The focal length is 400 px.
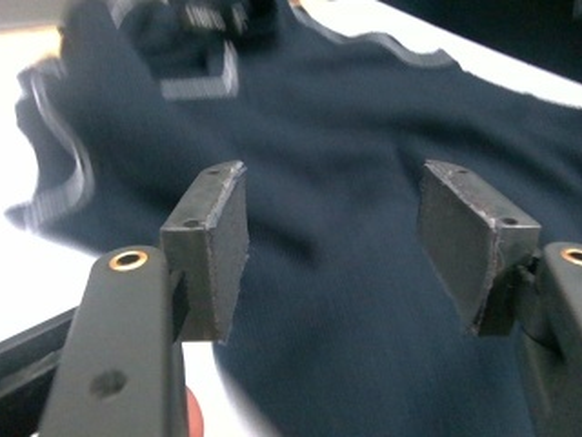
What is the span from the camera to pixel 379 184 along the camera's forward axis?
0.24 metres

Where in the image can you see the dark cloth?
(435, 155)

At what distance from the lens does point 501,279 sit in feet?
0.26

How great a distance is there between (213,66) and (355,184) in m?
0.17

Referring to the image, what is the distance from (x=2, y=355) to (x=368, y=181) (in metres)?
0.21

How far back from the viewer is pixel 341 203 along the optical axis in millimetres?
228

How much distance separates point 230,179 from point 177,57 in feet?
0.90

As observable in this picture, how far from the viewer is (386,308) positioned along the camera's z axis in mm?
176

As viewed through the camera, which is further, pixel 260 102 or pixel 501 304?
pixel 260 102

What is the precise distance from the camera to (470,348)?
167 mm

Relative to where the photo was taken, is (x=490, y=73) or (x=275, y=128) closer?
(x=275, y=128)

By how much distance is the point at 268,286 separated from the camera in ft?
0.60

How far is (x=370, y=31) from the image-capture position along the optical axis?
1.512 ft

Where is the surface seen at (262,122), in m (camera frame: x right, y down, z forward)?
(-0.020, -0.069, 0.284)

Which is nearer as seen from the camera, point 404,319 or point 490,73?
point 404,319

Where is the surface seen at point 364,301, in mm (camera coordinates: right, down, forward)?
(34, 38, 178)

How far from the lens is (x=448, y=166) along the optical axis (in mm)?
106

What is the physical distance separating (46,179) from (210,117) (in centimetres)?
11.0
